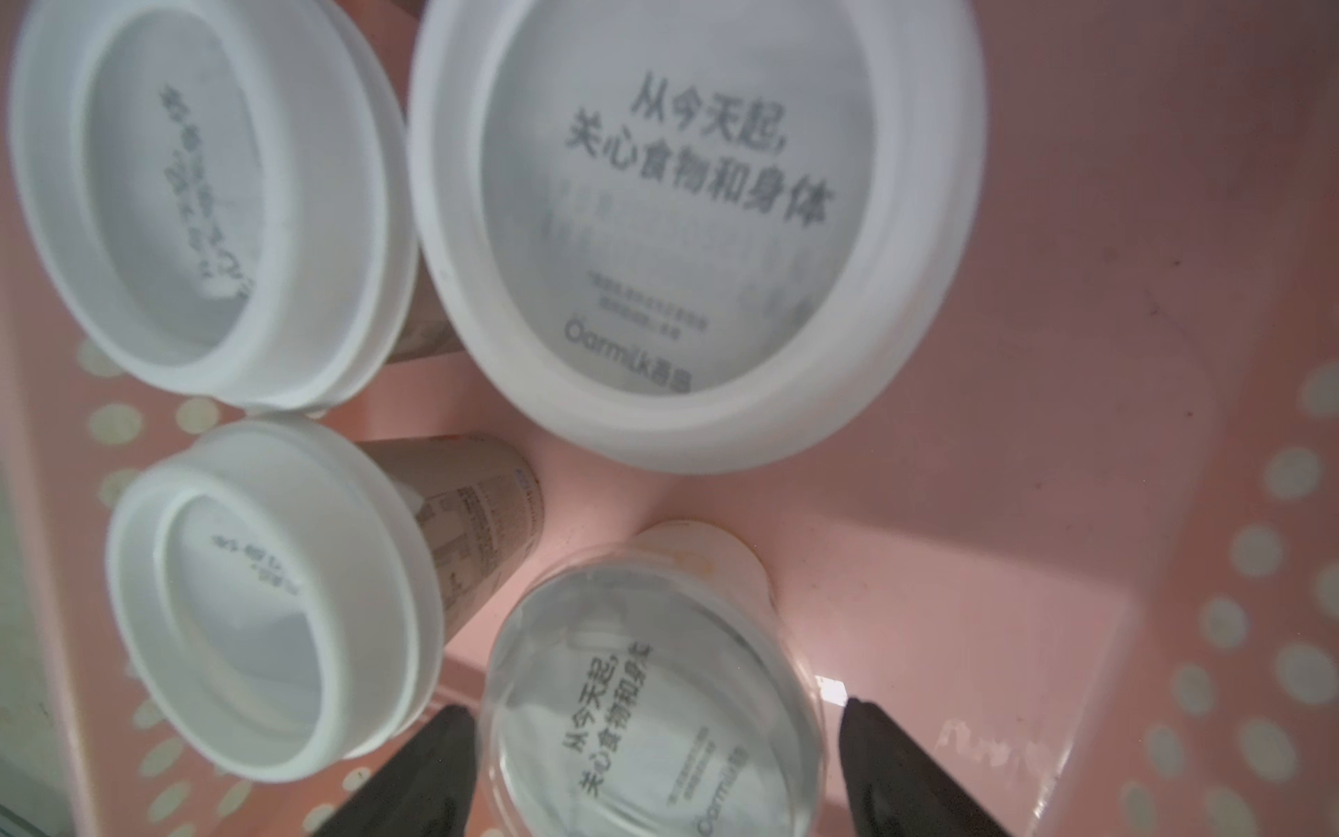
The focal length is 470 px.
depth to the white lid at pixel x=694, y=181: 2 in.
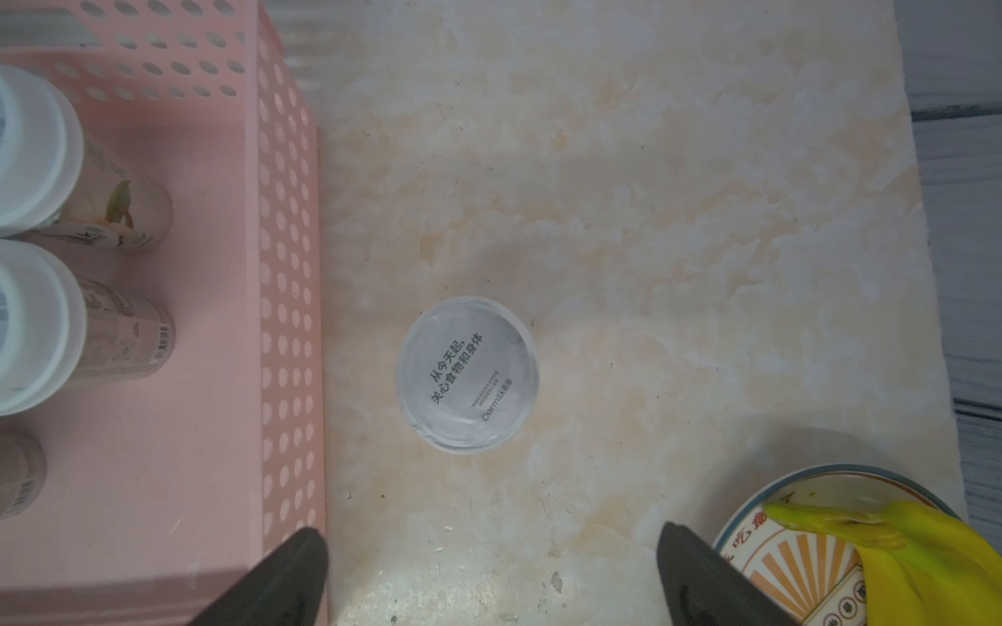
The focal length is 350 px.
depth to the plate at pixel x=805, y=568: 9 in.
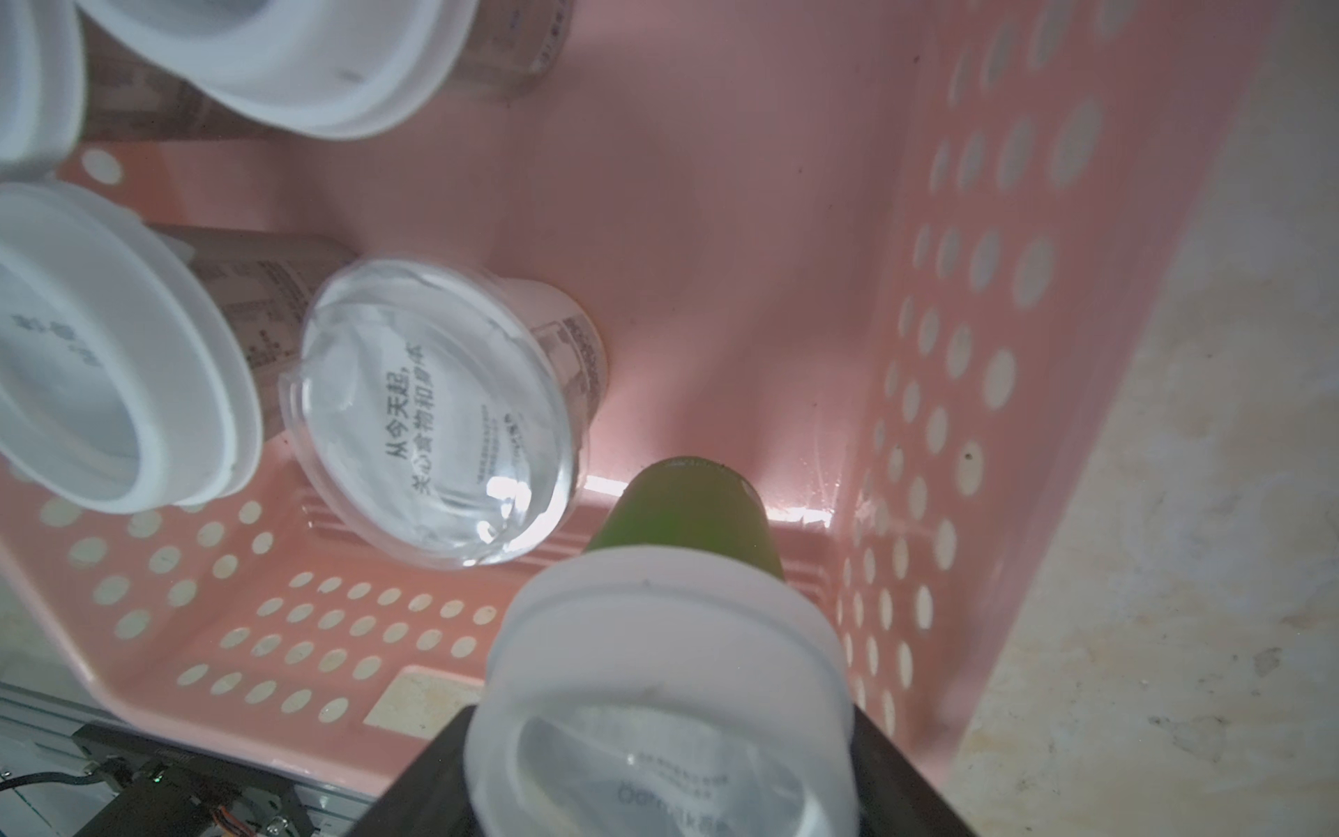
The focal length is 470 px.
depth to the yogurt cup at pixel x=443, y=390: 4 in.
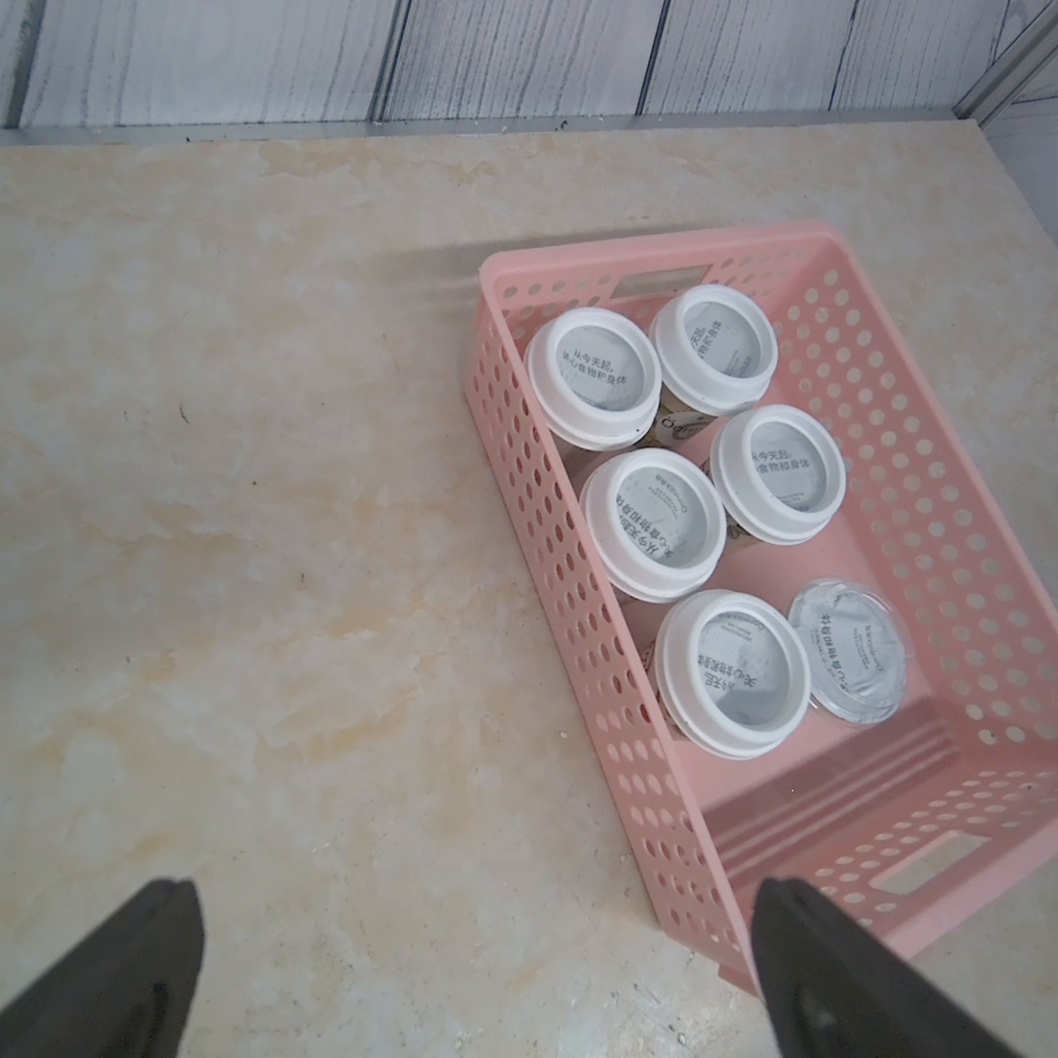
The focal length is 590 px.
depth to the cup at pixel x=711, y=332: 13 in.
